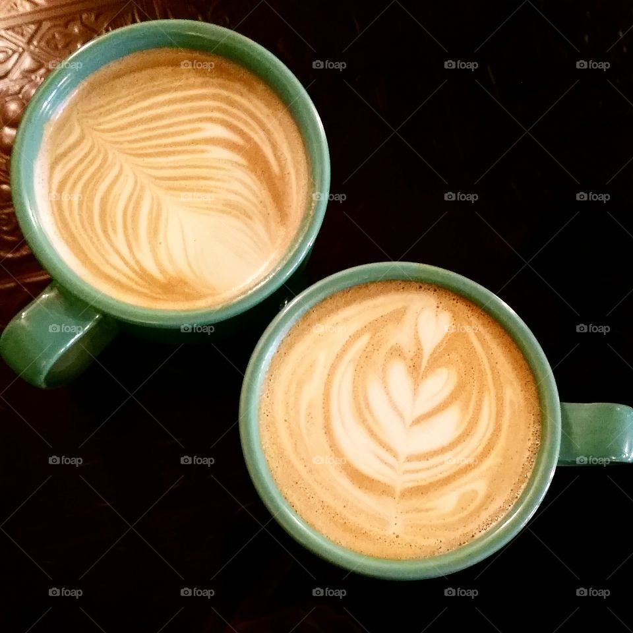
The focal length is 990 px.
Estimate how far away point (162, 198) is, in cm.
31.5
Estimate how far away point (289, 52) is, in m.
0.353
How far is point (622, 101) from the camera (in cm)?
35.5
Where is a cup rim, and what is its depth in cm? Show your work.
Location: (355, 557)
Opposite edges: (260, 338), (535, 507)
Span in the image = √((535 − 260)² + (507 − 338)²) = 323 px
Real span ≈ 9.2 cm
Depth = focal length × real span / span in the image = 990 × 9.2 / 323 = 28.2 cm
